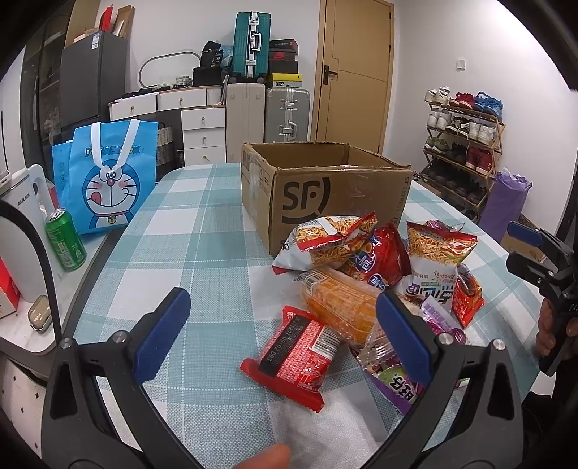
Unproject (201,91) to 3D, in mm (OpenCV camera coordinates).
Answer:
(-788, -1321, 1762)

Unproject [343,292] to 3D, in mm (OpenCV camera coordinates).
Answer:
(54, 58, 188)

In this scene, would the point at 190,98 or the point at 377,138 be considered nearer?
the point at 190,98

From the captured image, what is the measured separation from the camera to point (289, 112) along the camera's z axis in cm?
198.5

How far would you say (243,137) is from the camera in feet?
6.897

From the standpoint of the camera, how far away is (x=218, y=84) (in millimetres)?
1850

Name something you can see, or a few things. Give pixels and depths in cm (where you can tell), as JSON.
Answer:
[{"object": "orange packet", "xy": [340, 303], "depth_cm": 18.1}, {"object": "open SF cardboard box", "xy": [325, 188], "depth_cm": 29.1}, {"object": "blue Doraemon bag", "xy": [108, 180], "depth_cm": 47.7}, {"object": "shoe rack", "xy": [462, 144], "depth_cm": 157.4}, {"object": "green can", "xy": [65, 240]}, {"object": "red flat packet", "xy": [300, 357], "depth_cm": 16.6}]

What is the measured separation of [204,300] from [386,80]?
348.6 centimetres

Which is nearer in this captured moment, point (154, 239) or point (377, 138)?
point (154, 239)

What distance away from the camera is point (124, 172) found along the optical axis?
1.681 ft

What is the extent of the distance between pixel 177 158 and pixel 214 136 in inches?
21.08

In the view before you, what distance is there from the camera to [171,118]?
1.981 meters

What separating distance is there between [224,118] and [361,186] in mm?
2077

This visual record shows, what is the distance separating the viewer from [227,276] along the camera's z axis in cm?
29.6

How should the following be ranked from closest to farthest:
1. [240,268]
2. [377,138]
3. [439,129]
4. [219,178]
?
[240,268]
[219,178]
[439,129]
[377,138]

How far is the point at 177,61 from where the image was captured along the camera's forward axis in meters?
1.717

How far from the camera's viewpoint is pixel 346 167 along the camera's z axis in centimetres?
29.1

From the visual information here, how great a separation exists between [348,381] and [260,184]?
0.907 feet
